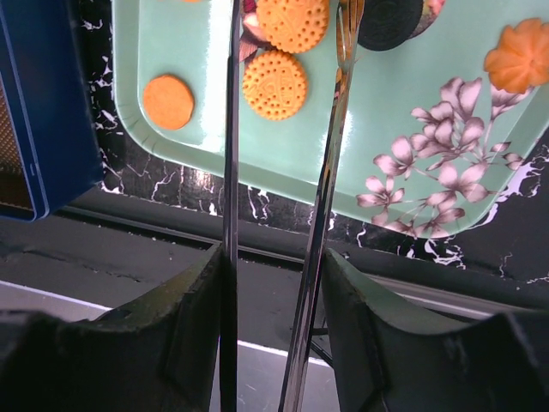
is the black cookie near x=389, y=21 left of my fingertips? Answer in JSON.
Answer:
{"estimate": false}
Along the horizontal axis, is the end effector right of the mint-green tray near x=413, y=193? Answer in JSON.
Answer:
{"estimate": false}
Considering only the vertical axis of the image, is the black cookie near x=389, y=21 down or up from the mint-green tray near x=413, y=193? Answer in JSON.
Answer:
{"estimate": "up"}
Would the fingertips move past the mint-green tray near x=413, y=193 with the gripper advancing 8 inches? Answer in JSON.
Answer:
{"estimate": true}
